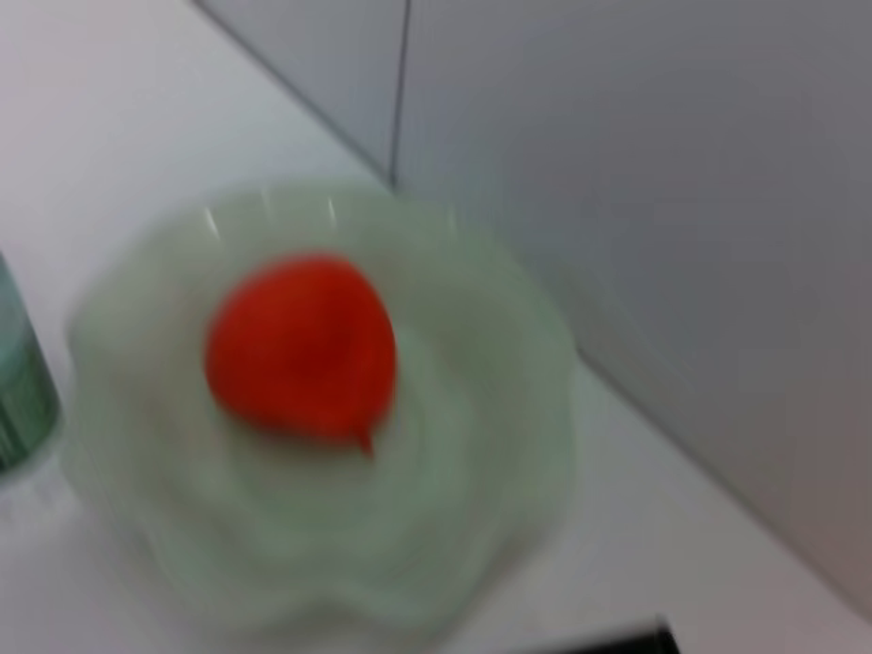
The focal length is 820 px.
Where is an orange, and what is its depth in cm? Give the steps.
Pixel: (303, 348)
Opposite edges: (210, 329), (397, 364)
Apparent size = sqrt((397 - 210)^2 + (364 - 329)^2) = 190 px
True size ≈ 8.4 cm
Distance from the camera = focal length * true size / apparent size = 820 * 8.4 / 190 = 36.3 cm
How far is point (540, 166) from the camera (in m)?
0.40
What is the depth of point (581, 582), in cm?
36.3
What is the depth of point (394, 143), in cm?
48.4
